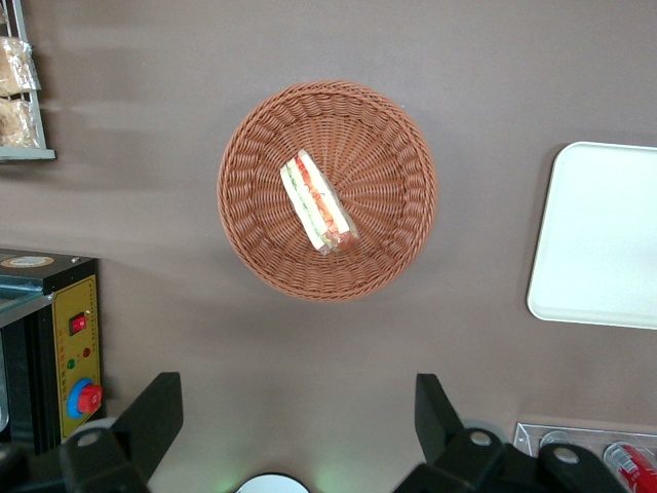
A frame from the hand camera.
1. How far is the sandwich from me, looking through this camera?
1) 12.8 in
2) 19.3 in
2) 19.3 in
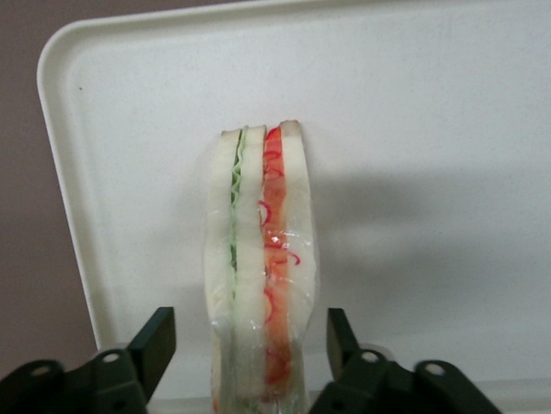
2. How far is the cream tray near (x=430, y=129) from me, looking through this camera?
1) 15.1 in
2) 29.8 in
3) 7.7 in
4) 3.9 in
3) 7.7 in
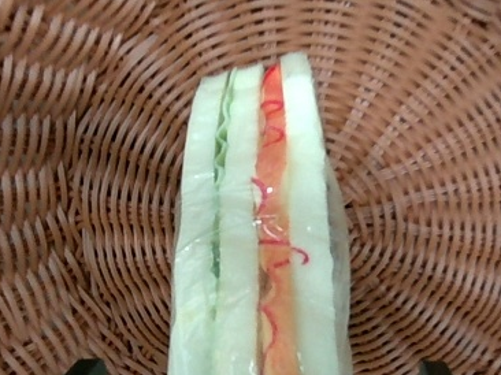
3. How far is the sandwich near (x=259, y=274) from me, looking through this camera?
1) 6.2 in
2) 11.4 in
1) 6.2 in
